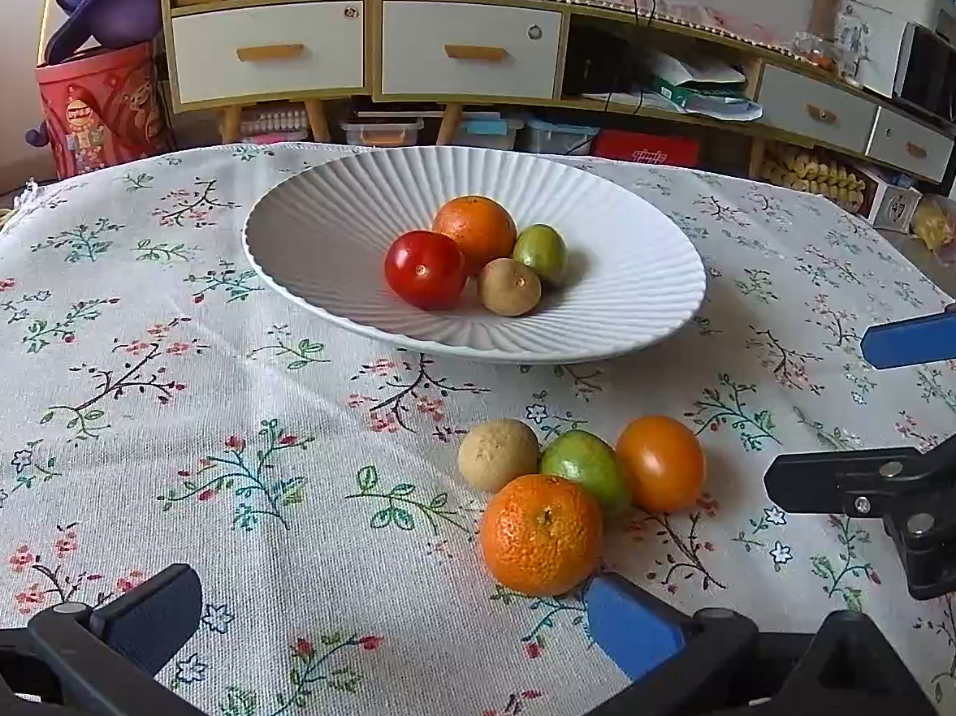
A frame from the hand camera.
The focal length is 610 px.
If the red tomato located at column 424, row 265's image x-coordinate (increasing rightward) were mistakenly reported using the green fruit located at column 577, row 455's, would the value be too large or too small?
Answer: too large
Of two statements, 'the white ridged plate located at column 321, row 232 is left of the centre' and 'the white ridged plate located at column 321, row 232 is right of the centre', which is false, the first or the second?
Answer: the second
